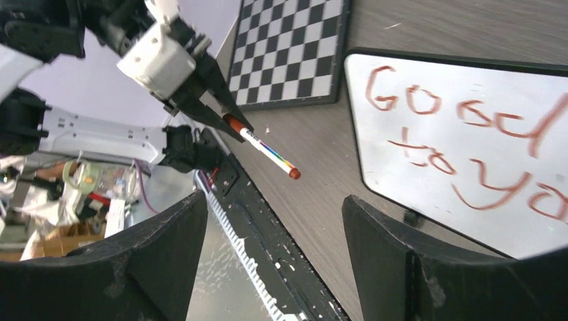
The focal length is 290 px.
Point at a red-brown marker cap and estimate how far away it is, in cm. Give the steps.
Position in the image: (235, 124)
Edges: (225, 114), (241, 129)
Apparent size = √((241 - 225)² + (129 - 114)²) = 22 px
Real size ≈ 2.7 cm
Depth = focal length × real size / apparent size = 290 × 2.7 / 22 = 35.6 cm
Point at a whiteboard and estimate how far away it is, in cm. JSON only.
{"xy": [460, 123], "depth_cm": 24.0}
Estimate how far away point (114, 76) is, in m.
0.756
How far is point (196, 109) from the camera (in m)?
0.306
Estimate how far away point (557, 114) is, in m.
0.186
